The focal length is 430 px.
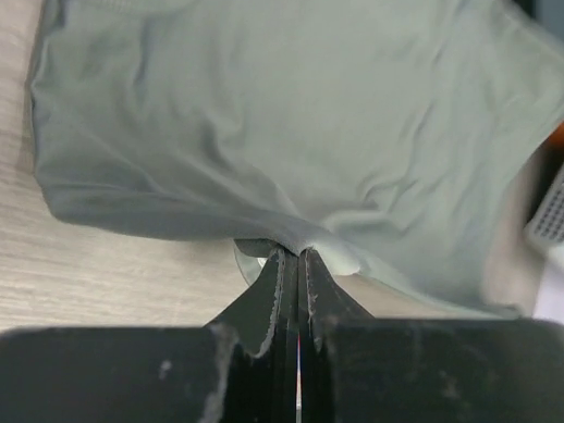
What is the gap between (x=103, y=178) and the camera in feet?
0.762

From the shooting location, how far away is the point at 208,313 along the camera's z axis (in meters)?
0.294

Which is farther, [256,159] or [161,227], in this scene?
[256,159]

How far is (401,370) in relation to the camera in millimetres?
32

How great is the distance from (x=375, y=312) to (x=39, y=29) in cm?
35.5

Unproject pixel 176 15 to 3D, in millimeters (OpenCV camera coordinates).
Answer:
(-61, -114, 249)

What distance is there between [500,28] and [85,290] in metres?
0.546

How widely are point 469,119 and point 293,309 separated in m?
0.486

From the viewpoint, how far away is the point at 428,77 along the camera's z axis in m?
0.431

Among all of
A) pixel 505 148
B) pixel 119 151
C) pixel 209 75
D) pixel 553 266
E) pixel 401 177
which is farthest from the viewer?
pixel 553 266

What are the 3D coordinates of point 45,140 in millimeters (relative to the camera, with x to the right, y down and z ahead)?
(-116, -35, 215)

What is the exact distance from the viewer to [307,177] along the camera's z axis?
1.100ft

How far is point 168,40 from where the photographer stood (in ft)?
0.814

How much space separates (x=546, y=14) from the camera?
508 millimetres

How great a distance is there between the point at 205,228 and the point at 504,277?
56.6cm

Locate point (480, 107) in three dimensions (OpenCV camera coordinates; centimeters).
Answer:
(24.9, -13.1, 51.8)

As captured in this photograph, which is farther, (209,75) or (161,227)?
(209,75)

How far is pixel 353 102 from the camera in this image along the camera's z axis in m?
0.360

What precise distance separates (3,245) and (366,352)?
22.7 cm

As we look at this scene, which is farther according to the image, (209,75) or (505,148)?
(505,148)

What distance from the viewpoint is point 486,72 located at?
0.514 meters

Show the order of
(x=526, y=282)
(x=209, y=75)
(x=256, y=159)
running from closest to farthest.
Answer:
(x=209, y=75) < (x=256, y=159) < (x=526, y=282)

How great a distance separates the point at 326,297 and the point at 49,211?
18.1cm
